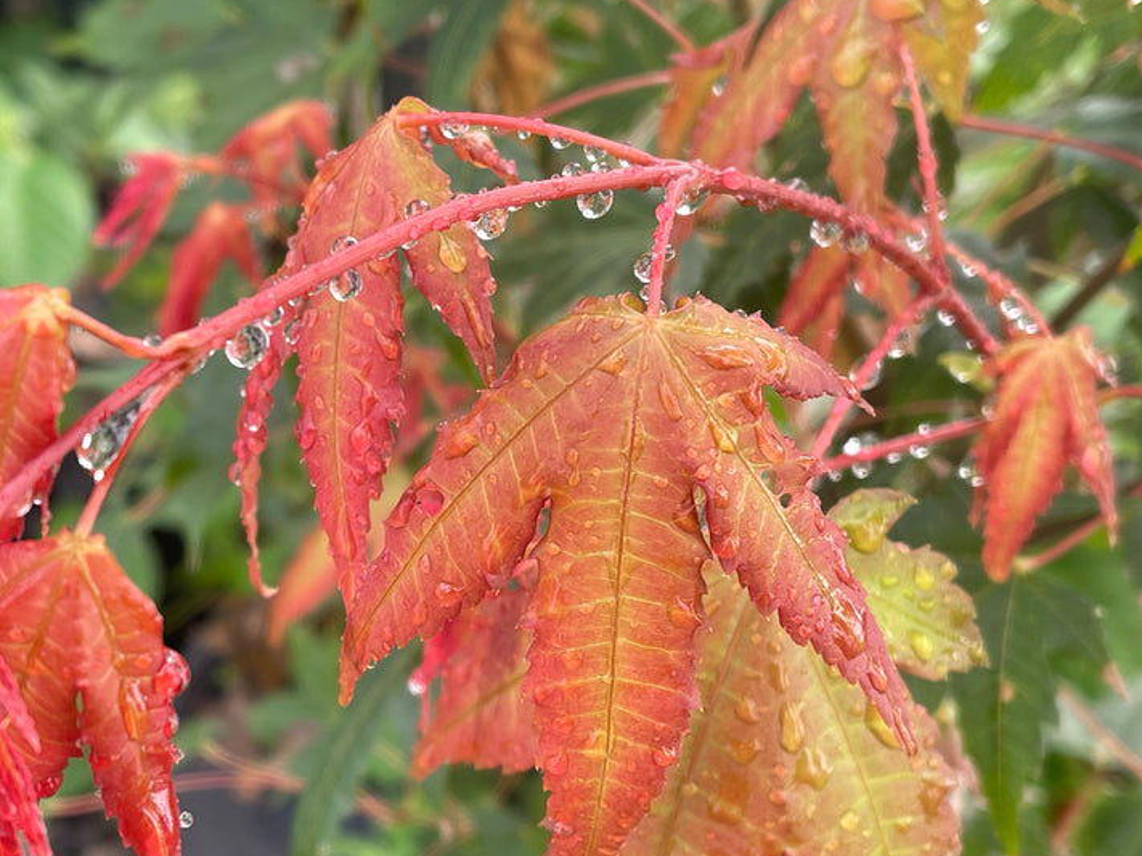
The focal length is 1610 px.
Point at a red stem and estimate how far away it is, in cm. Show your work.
Pixel: (925, 159)
Endpoints: (900, 37), (948, 281)
Apparent size = √((948 − 900)² + (281 − 37)²) = 249 px
Real size ≈ 3.0 cm
Distance = focal length × real size / apparent size = 1610 × 3.0 / 249 = 19.4 cm
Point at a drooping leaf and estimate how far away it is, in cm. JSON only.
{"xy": [622, 540], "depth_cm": 16.5}
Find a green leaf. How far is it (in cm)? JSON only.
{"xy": [342, 765], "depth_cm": 24.8}
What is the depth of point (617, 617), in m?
0.16
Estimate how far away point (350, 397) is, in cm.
17.0
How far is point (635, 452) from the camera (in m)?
0.17
